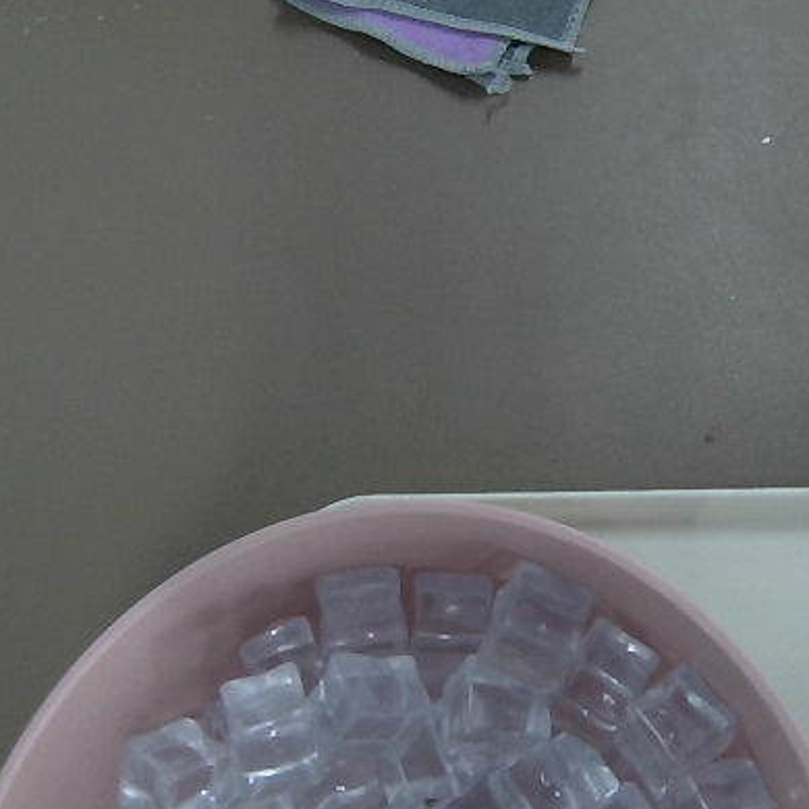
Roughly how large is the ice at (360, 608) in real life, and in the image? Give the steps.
Real size ≈ 2.2 cm
Opposite edges: (355, 569), (367, 651)
Size in the image = sqrt((367 - 355)^2 + (651 - 569)^2) = 83 px
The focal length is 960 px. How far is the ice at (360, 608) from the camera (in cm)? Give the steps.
Depth = focal length * real size / size in the image = 960 * 2.2 / 83 = 25.4 cm
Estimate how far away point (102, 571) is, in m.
0.340
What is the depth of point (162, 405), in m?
0.358
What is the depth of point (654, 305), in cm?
35.4
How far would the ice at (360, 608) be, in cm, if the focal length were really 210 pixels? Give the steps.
Depth = focal length * real size / size in the image = 210 * 2.2 / 83 = 5.6 cm
